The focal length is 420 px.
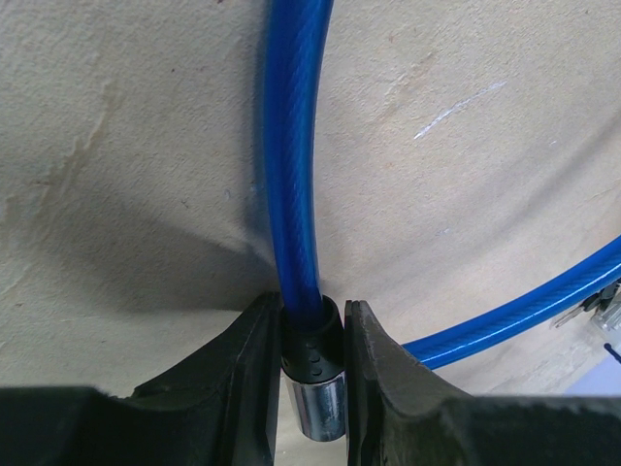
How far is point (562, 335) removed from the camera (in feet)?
1.235

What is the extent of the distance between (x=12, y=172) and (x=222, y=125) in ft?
0.144

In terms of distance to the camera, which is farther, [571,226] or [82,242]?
[571,226]

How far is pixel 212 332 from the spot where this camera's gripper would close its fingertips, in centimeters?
3.7

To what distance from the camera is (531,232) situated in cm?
21.1

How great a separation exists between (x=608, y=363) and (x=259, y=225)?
72.0 cm

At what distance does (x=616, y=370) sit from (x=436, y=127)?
690mm

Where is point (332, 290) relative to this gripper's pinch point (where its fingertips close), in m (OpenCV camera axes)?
(0.007, -0.003, 0.016)

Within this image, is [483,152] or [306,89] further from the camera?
[483,152]

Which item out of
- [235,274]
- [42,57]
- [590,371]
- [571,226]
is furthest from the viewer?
[590,371]

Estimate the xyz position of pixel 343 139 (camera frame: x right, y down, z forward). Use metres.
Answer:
(0.009, -0.027, 0.119)

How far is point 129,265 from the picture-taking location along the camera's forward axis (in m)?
0.115

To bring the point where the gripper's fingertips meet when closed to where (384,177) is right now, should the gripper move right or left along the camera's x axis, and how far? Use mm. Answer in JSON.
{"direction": "right", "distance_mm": 23}

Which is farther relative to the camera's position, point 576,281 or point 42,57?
point 576,281

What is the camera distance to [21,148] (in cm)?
8.6

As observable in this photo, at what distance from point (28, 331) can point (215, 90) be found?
0.268 ft

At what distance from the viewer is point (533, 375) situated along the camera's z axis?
0.428 meters

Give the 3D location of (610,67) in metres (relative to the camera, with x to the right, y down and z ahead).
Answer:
(0.116, -0.064, 0.153)

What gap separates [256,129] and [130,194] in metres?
0.034

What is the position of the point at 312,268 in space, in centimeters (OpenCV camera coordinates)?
(0.1, 1.0, 12.2)

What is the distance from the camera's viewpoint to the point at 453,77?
0.400ft

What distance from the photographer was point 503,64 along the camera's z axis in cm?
12.8

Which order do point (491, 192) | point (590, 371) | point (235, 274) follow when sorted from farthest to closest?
point (590, 371)
point (491, 192)
point (235, 274)

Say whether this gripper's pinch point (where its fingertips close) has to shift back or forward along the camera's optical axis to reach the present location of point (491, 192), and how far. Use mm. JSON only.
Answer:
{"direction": "forward", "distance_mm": 22}

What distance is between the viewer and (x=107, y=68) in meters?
0.083

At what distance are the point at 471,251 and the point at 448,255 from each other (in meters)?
0.016

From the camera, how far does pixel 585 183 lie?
0.667 feet
